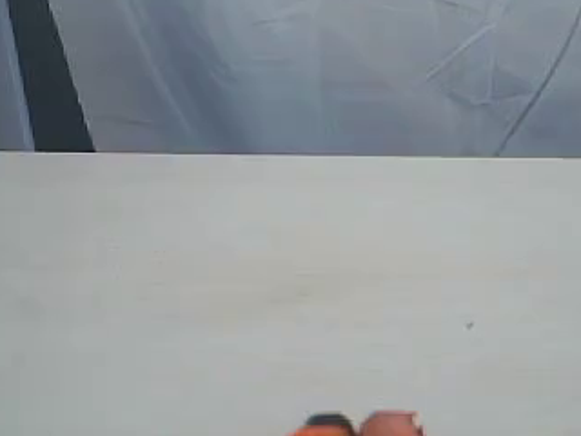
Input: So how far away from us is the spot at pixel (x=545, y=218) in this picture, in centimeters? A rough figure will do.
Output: 60
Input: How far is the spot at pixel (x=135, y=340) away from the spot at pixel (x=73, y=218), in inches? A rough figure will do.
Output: 6
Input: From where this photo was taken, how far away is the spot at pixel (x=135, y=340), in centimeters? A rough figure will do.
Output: 48
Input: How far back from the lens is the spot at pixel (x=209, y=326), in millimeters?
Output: 492
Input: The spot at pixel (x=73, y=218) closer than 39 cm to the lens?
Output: No
